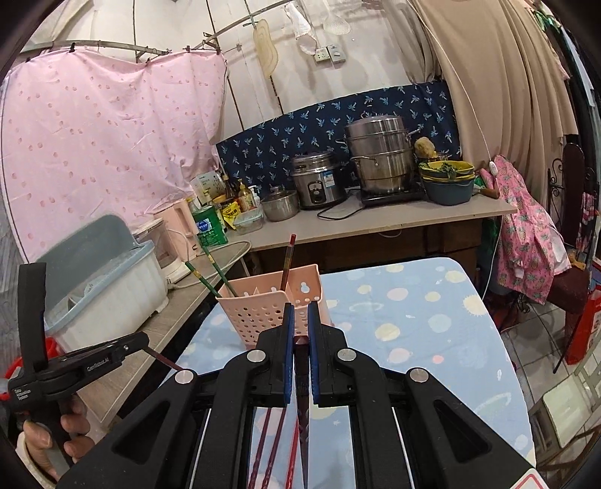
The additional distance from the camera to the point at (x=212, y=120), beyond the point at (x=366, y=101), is 0.182 m.
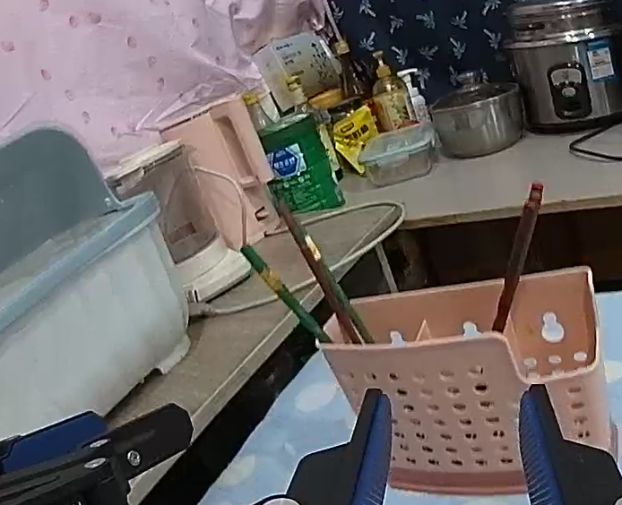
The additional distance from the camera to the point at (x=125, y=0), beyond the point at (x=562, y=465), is 0.819 m.
